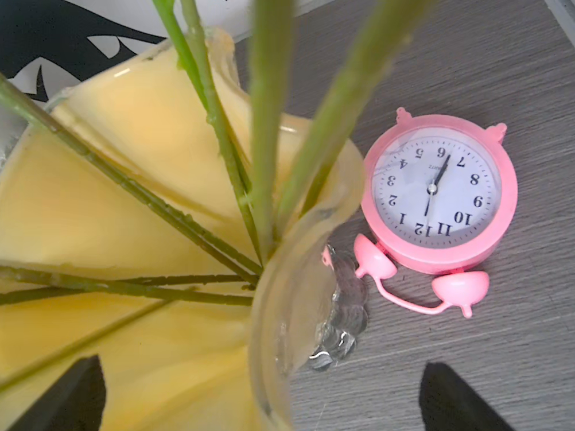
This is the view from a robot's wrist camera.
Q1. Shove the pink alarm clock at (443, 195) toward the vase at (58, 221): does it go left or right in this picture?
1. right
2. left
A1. 2

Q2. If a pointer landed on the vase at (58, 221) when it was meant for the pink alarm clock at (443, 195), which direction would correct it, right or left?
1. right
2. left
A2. 1

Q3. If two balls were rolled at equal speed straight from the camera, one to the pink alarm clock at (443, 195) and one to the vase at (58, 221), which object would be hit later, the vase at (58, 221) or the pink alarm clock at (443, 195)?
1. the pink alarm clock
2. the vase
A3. 1

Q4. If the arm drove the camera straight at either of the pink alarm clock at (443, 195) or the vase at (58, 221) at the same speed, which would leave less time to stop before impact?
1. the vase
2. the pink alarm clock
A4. 1

